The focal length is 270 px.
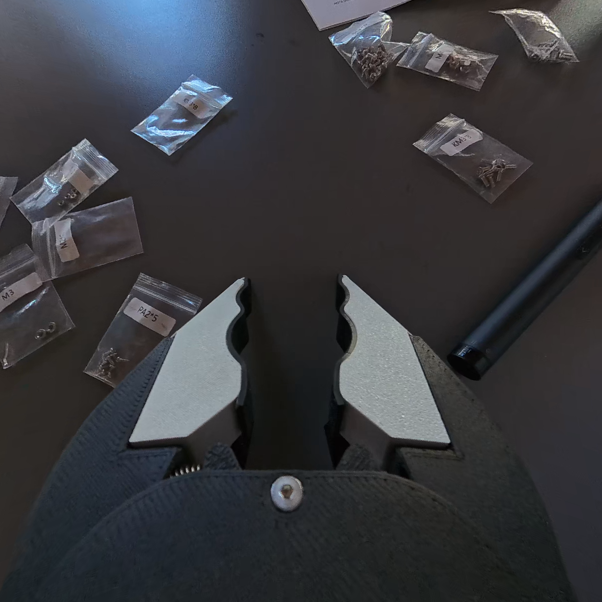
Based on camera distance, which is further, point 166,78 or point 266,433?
point 166,78

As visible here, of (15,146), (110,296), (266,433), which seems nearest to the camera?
(266,433)

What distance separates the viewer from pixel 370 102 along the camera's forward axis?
7.61 inches

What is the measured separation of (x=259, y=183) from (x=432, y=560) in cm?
18.1

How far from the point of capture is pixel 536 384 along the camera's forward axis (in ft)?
0.450

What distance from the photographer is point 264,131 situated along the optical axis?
7.33 inches

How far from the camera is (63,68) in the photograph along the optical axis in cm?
20.6

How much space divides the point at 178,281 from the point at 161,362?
83 millimetres

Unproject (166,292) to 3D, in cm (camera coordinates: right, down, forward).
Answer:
(-7.6, -0.4, 15.3)

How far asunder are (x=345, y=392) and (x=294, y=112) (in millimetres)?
196

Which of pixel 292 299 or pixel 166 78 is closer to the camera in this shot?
pixel 292 299

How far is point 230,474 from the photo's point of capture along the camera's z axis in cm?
5.2

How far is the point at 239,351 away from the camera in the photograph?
106 mm

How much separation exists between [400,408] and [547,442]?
115mm

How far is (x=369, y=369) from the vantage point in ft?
0.263

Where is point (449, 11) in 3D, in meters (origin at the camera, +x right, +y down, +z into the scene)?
(0.117, -0.229, 0.220)

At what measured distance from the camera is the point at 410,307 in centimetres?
14.9

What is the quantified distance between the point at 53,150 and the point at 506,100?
1.025ft

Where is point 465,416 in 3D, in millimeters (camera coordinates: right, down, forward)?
(41, 29, 68)

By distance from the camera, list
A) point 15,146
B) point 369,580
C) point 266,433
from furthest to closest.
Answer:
point 15,146
point 266,433
point 369,580

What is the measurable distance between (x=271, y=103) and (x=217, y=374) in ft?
0.648

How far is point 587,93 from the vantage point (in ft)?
0.631

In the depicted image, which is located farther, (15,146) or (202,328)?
(15,146)
